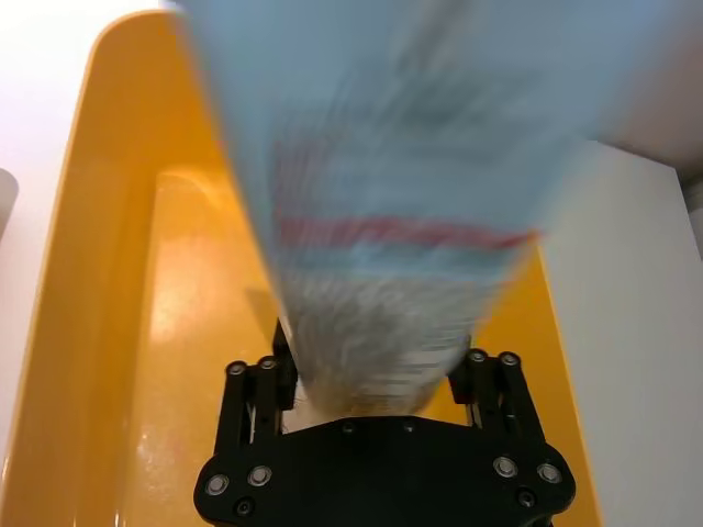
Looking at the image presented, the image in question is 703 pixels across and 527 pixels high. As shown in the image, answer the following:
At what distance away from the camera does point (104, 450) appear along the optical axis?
208 millimetres

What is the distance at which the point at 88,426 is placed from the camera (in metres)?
0.184

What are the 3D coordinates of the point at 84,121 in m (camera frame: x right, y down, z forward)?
(-0.099, -0.052, 0.157)

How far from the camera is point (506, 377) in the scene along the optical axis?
144 mm

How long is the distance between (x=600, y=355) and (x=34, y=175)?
0.441 metres

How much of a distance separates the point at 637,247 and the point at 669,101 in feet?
0.475

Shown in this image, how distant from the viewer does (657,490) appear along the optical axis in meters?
0.353

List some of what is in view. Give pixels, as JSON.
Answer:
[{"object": "pale blue squeeze tube", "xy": [395, 186]}]

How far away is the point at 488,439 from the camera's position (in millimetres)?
109

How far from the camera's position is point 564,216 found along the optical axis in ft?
1.342

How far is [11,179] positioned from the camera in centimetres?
24.5

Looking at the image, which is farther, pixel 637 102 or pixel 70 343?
pixel 637 102

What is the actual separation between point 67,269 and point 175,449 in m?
0.128

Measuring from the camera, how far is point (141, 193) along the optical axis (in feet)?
0.807

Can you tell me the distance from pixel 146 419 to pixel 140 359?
33 mm

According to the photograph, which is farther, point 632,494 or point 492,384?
point 632,494

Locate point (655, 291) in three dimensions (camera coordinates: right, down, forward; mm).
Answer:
(300, 29, 424)

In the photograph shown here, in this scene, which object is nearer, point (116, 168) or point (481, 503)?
point (481, 503)
